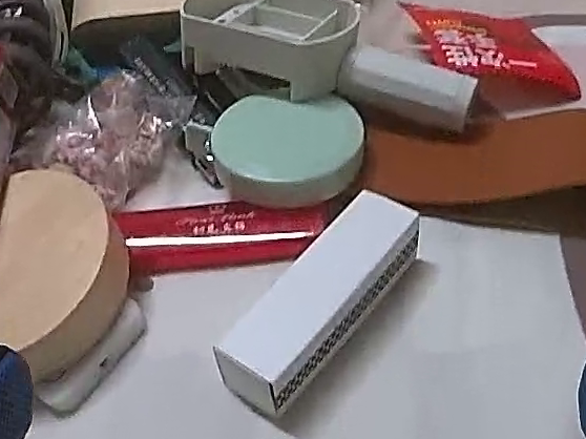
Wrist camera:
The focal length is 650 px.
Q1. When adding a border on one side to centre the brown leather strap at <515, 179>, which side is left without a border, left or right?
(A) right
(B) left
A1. B

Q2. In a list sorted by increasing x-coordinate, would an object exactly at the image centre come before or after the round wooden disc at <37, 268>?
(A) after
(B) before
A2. A

